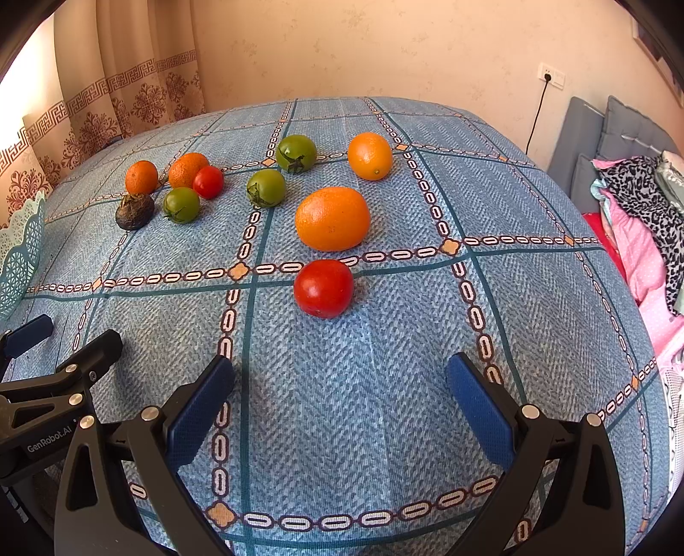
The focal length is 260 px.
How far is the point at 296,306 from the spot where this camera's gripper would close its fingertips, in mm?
33

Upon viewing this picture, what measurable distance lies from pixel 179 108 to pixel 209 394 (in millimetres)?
1150

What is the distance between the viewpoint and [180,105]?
0.736m

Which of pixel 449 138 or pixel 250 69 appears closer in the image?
pixel 449 138

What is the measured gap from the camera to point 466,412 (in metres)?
0.082

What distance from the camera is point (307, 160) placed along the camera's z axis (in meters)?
0.196

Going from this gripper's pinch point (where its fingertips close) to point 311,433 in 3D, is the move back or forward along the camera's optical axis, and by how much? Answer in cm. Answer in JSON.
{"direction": "back", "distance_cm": 3.5}

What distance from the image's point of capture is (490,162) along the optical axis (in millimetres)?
219

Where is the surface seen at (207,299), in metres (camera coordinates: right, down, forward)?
(-0.073, 0.010, 0.133)

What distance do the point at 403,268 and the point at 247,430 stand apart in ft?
0.367

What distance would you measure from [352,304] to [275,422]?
2.61 inches

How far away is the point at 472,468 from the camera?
0.254ft

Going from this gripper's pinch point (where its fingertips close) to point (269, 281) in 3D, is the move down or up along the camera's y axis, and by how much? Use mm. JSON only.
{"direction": "up", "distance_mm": 37}

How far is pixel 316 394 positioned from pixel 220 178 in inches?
6.93

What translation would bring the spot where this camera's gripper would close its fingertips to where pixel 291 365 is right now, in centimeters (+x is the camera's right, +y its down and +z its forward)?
(-2.2, 0.0, -1.7)

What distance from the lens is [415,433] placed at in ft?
0.296

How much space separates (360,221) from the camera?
0.135m

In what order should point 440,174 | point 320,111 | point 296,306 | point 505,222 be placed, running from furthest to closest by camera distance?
1. point 320,111
2. point 440,174
3. point 505,222
4. point 296,306

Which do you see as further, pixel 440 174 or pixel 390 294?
pixel 440 174

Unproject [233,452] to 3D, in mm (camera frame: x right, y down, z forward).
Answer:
(-44, 71, 87)

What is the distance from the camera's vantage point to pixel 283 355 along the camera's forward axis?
115mm

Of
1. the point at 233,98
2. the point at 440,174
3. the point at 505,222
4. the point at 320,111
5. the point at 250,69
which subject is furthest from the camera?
the point at 233,98

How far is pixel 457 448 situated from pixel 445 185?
179mm

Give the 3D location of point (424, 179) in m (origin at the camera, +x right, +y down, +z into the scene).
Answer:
(0.068, -0.081, 0.190)

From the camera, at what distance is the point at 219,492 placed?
2.94 inches

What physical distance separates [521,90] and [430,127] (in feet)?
3.492

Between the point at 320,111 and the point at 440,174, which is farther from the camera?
the point at 320,111
